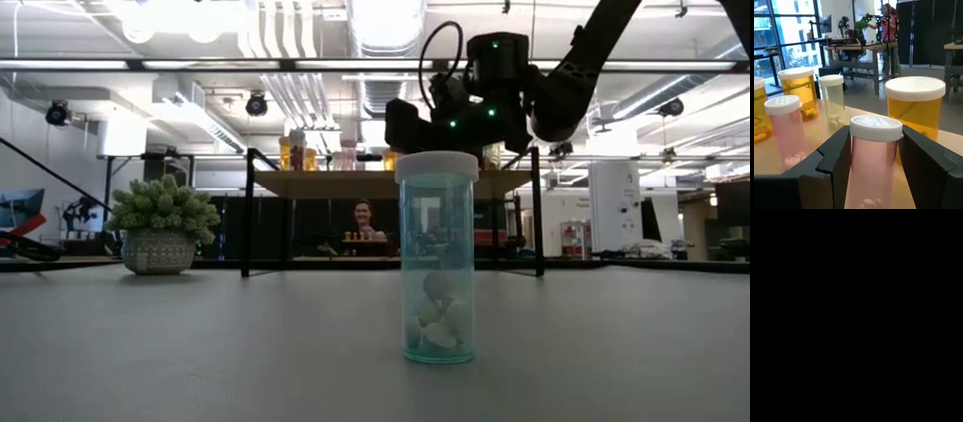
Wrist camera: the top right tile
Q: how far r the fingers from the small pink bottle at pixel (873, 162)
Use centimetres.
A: 2.2 cm.
